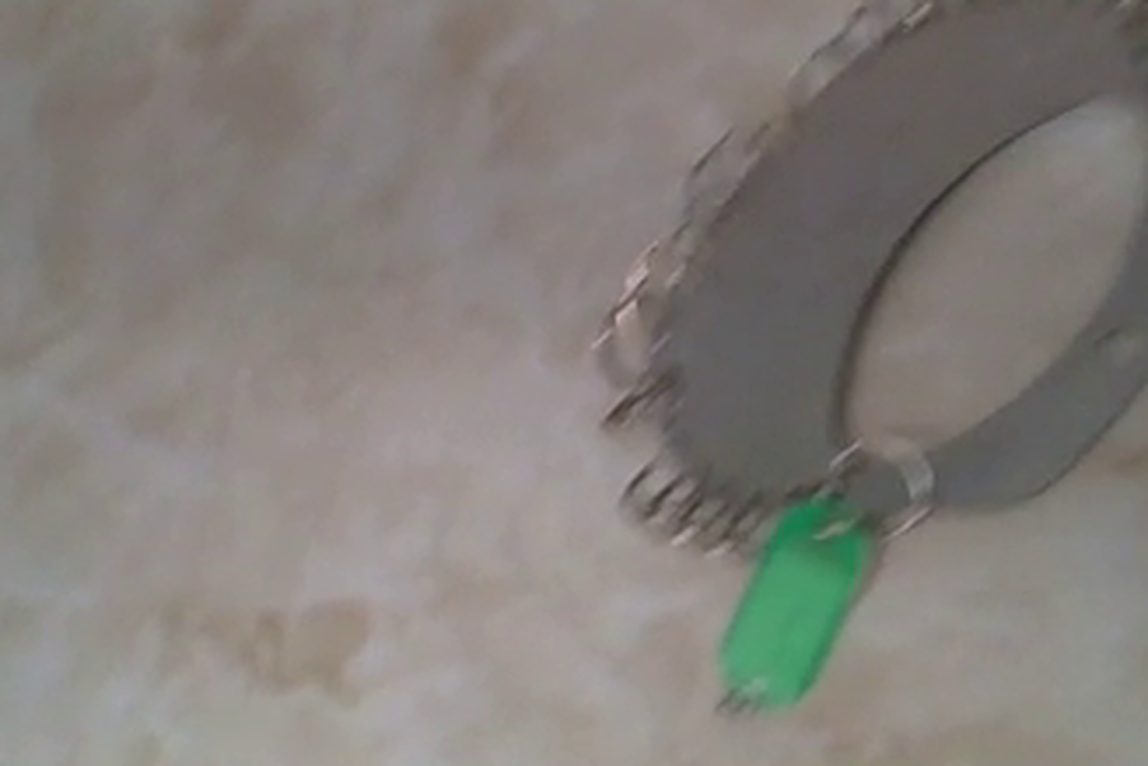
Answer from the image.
Planning a pinch grasp on the green key at 796,610: how wide is it? Tell me briefly. Answer: 23 mm, roughly.
length the green key at 796,610 please
Tell me briefly. Answer: Around 53 mm long.
